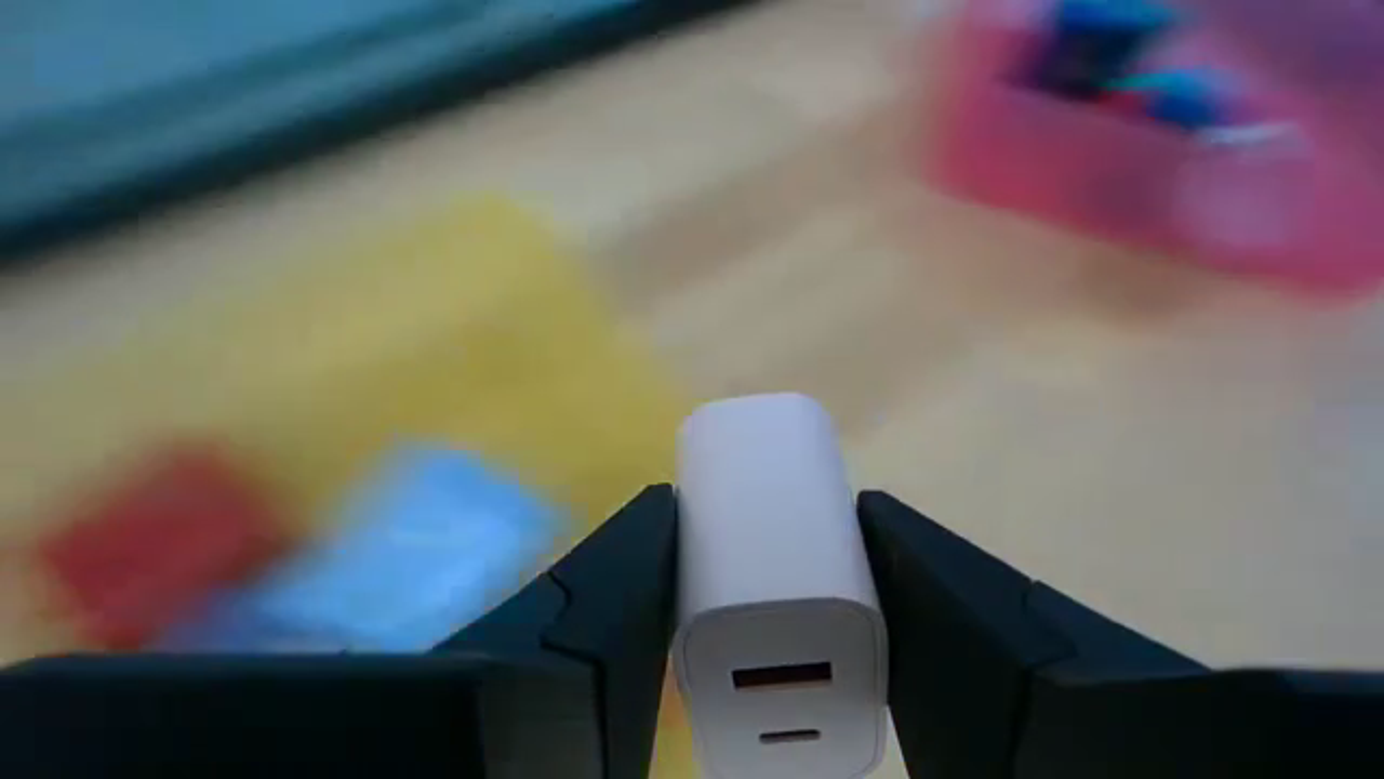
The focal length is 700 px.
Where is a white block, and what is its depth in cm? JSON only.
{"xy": [755, 487], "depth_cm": 9.4}
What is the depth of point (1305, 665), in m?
0.273
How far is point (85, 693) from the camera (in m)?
0.035
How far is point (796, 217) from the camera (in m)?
0.339
